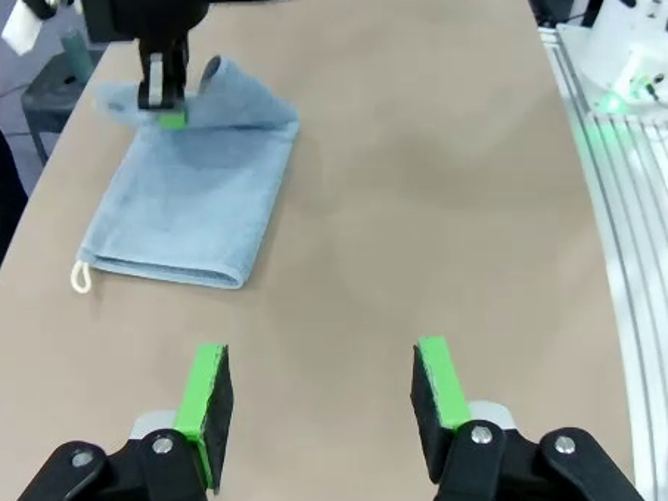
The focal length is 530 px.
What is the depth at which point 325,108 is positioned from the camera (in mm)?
583

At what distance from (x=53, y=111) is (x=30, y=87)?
0.159 meters

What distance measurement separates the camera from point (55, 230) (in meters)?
0.499

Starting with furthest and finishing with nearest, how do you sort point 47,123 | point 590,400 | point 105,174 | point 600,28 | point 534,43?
point 47,123, point 600,28, point 534,43, point 105,174, point 590,400

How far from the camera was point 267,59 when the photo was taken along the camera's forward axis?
0.632 metres

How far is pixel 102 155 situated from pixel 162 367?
267 millimetres

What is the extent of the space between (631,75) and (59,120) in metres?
1.357

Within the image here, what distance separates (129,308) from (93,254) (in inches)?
2.91

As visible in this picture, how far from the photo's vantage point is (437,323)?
0.446 meters

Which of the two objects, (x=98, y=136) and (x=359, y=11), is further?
(x=359, y=11)

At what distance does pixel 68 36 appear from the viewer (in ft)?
3.948

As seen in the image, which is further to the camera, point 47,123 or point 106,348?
point 47,123

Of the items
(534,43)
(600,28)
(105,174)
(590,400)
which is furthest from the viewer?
(600,28)

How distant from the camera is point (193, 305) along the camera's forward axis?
0.455 m

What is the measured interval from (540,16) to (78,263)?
2262mm

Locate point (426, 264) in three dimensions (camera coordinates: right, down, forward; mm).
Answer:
(84, 13, 476)

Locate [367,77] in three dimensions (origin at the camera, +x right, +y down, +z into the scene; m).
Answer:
(0.041, -0.205, 0.610)

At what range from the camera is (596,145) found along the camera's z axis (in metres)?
0.741

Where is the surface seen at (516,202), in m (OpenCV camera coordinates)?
(0.183, -0.047, 0.513)

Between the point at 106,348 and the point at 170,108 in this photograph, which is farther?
the point at 106,348

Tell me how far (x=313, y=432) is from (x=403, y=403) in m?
0.074

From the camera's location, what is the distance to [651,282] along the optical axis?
618mm

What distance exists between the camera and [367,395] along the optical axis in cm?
41.4
